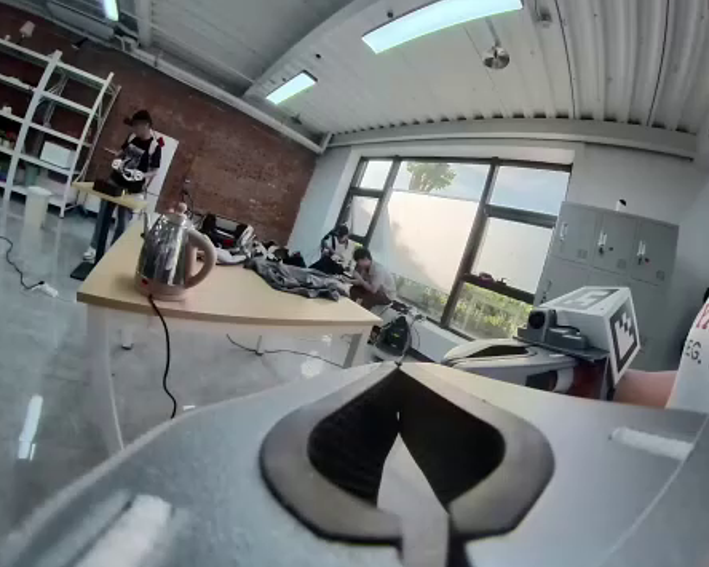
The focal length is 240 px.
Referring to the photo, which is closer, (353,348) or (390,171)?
(353,348)

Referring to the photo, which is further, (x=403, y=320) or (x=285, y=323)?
(x=403, y=320)

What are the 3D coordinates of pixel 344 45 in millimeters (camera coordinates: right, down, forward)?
(-197, -2343, 1738)

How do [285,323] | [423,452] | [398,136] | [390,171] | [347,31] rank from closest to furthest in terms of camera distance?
1. [423,452]
2. [285,323]
3. [347,31]
4. [398,136]
5. [390,171]

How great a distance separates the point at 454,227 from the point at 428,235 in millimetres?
372

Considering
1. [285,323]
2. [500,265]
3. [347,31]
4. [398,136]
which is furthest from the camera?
[398,136]

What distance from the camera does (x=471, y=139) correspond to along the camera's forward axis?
229.8 centimetres

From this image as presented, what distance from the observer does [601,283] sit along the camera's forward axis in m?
1.120

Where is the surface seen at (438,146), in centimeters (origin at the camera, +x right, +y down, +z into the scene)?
(104.6, -176.1, 264.6)

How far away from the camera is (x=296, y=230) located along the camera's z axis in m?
4.848

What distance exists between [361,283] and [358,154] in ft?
8.702

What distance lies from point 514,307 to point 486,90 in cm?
224.6

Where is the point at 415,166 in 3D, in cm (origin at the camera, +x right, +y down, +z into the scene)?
(89.2, -174.1, 324.0)

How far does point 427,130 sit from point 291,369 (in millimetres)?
3108

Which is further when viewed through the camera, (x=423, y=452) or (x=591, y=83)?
(x=591, y=83)

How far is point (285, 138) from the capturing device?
4.033m

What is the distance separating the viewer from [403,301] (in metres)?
3.219

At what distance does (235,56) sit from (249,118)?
125.2 cm

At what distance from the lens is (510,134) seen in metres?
1.899

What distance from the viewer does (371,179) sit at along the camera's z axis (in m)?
3.920

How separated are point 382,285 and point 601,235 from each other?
2212mm

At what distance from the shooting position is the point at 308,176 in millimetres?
4658

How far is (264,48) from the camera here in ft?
6.723
